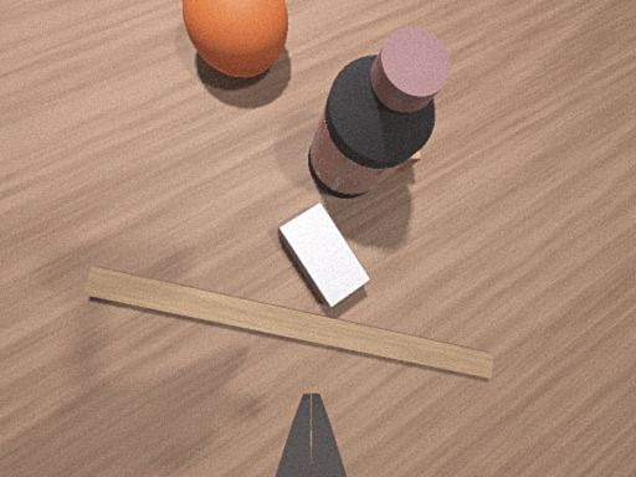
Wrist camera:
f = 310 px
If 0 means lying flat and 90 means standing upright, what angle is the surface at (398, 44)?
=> 0 deg
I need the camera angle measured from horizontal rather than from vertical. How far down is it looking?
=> 79 deg
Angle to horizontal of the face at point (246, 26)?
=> 48 deg
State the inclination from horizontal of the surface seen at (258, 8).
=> 37 deg
